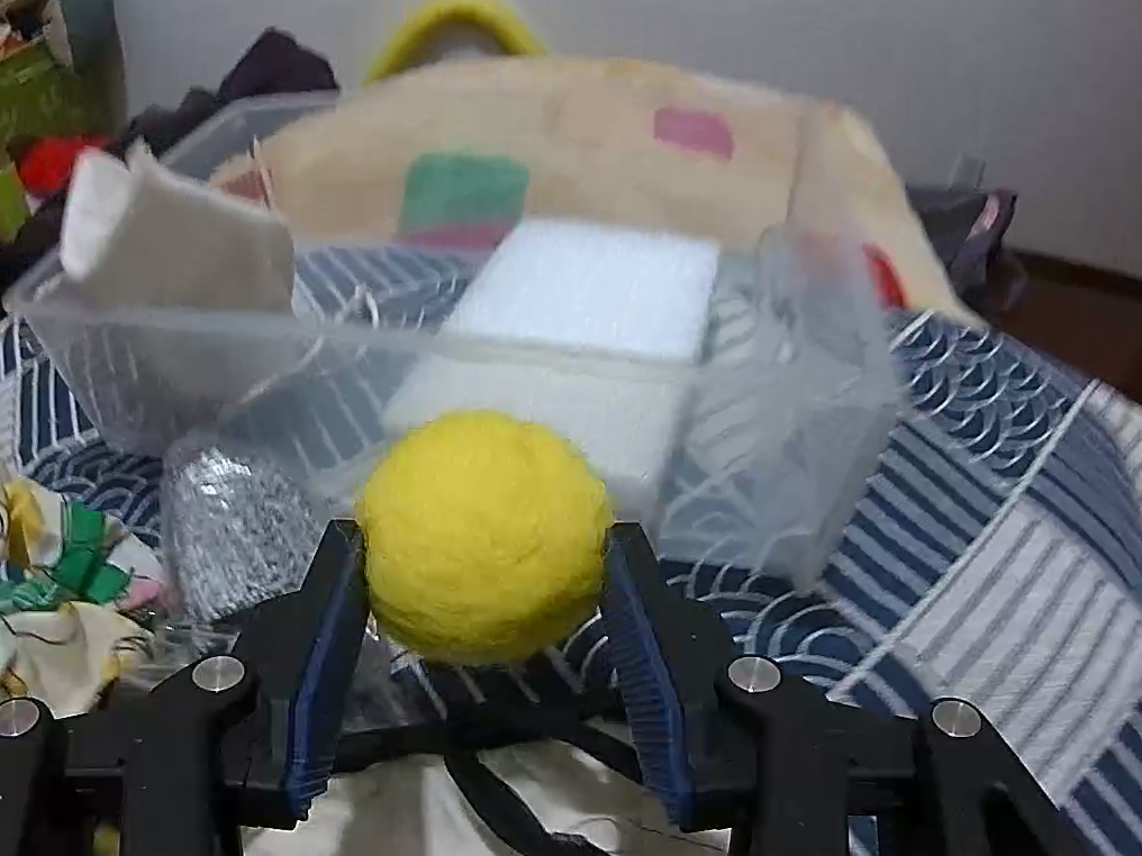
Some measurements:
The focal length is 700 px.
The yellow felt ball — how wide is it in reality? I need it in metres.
0.040 meters
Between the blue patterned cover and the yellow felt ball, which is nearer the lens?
the yellow felt ball
